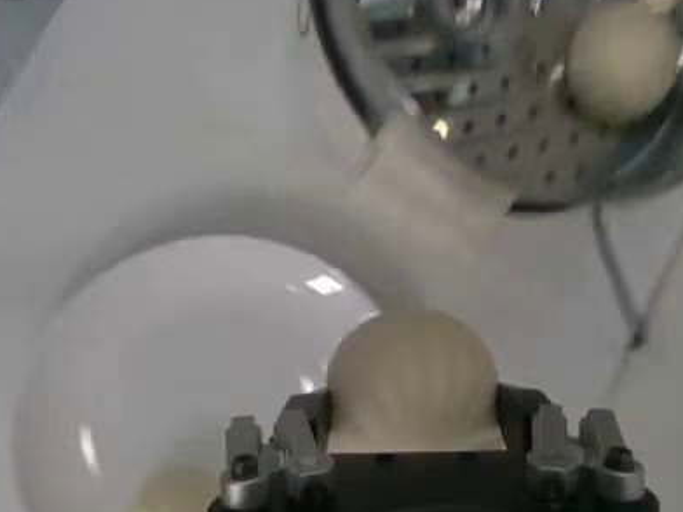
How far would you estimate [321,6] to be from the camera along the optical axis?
34.0 cm

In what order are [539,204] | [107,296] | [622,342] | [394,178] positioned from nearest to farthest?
[394,178] < [539,204] < [107,296] < [622,342]

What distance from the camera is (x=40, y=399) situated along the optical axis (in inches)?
17.65

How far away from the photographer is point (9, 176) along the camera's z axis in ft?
1.532

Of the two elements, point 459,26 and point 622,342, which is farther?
point 622,342

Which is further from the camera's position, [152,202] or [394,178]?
[152,202]

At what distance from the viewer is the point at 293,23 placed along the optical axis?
50.1cm

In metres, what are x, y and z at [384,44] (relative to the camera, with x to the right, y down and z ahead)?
(0.028, -0.132, 0.362)

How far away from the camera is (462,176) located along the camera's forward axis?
1.033ft

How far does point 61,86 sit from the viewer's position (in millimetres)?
472

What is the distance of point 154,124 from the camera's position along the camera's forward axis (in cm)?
48.4

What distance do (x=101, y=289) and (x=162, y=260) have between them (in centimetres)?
4.9

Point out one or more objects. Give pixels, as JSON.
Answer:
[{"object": "bun", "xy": [413, 378]}]

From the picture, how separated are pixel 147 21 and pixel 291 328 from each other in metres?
0.273

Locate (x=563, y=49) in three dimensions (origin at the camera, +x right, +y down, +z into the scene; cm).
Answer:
(15.3, -14.1, 38.4)

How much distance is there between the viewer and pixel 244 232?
0.497m

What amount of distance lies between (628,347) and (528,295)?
12.6 cm

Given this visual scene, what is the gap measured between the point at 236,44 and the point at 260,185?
0.117 meters
